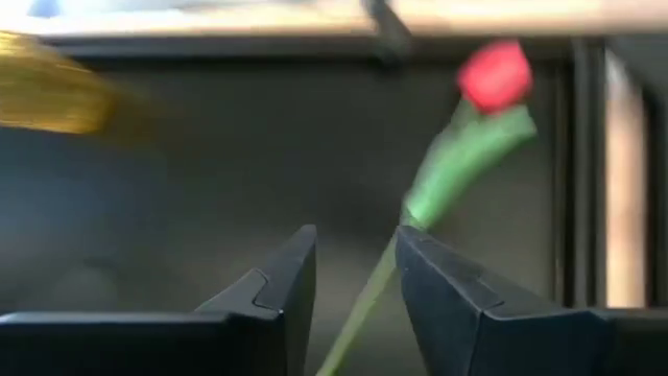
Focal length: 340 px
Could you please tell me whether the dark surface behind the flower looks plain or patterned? Plain
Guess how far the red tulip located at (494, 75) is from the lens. 23.5 centimetres
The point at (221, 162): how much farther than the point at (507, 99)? 5.1 centimetres
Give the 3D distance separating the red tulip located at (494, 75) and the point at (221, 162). 22.1 centimetres
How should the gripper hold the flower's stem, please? Gently, without crushing it
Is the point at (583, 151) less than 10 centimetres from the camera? No
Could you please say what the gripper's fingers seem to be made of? They seem to be made of black plastic.
